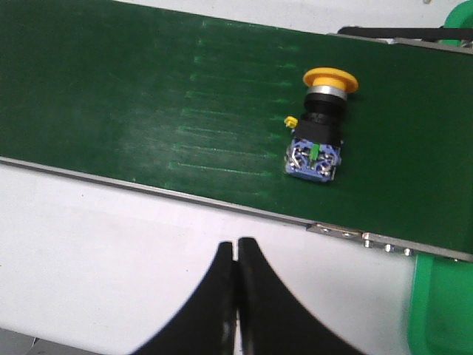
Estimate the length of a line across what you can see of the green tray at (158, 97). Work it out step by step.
Physical span ≈ 14.2 cm
Edges: (225, 200), (252, 24)
Apparent span = √((252 − 225)² + (200 − 24)²) = 178 px
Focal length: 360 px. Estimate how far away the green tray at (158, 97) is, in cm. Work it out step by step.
Depth = focal length × physical span / apparent span = 360 × 14.2 / 178 = 28.7 cm
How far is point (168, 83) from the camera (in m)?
0.288
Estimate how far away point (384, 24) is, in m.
0.363
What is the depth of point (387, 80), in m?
0.277
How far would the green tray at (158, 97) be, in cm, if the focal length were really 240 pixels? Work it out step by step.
Depth = focal length × physical span / apparent span = 240 × 14.2 / 178 = 19.1 cm
